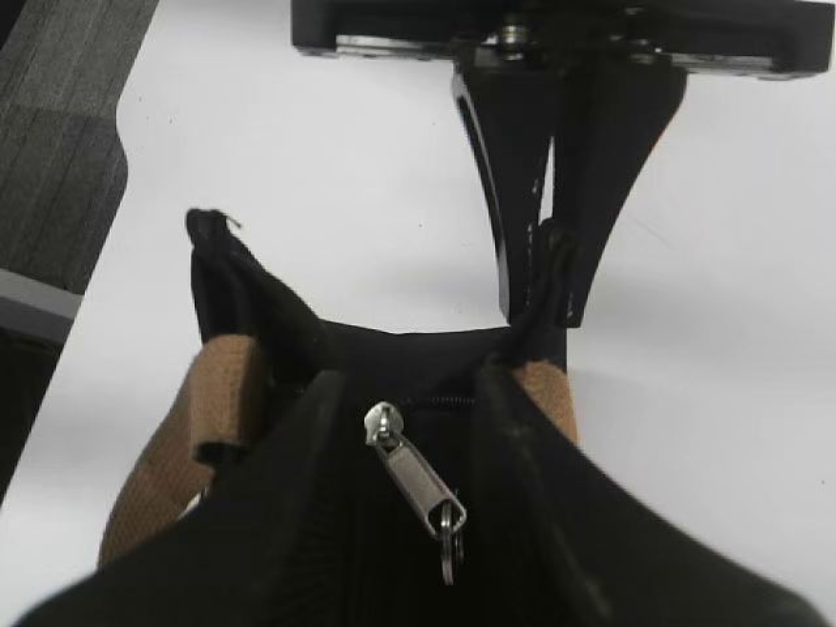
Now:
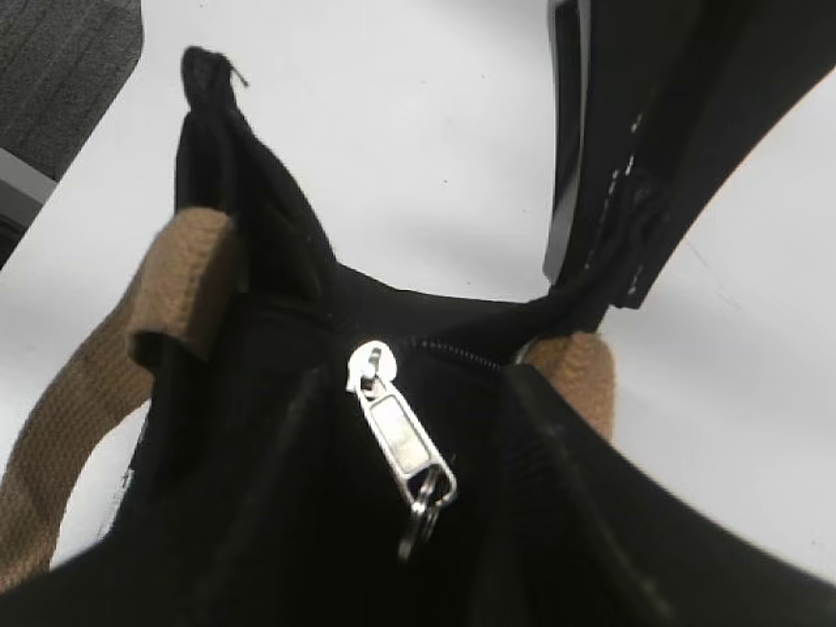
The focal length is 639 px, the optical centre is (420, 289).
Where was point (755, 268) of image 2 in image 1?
[711, 241]
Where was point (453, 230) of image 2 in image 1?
[434, 269]
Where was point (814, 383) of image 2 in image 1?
[787, 333]
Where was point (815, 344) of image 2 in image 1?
[781, 297]
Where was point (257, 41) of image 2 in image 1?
[227, 142]
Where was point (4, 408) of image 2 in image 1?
[78, 515]
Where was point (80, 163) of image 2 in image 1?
[97, 286]
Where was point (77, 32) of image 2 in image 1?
[58, 147]
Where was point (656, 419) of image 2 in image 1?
[651, 398]
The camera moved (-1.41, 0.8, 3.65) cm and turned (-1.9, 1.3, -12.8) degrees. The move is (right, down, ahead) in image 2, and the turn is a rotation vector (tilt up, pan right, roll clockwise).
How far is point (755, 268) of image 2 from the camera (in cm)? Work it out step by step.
Same point in image 1: (711, 241)
Lens distortion: small
With the camera's turn undone = (711, 241) rotated by (1.9, -1.3, 12.8) degrees = (700, 284)
Shift in x = 700 - 755 = -55 px
Pixels from centre = 700 - 420 = 280 px
Depth = (focal length * move right - pixels from centre * move ahead) / shift = (639 * (-1.41) - 280 * 3.65) / (-55) = (-900.99 - 1022) / (-55) = -1922.99 / (-55) = 35.0 cm
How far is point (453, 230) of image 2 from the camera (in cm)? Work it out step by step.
Same point in image 1: (434, 269)
Lens distortion: small
With the camera's turn undone = (434, 269) rotated by (1.9, -1.3, 12.8) degrees = (426, 250)
Shift in x = 426 - 453 = -27 px
Pixels from centre = 426 - 420 = 6 px
Depth = (focal length * move right - pixels from centre * move ahead) / shift = (639 * (-1.41) - 6 * 3.65) / (-27) = (-900.99 - 21.9) / (-27) = -922.89 / (-27) = 34.2 cm
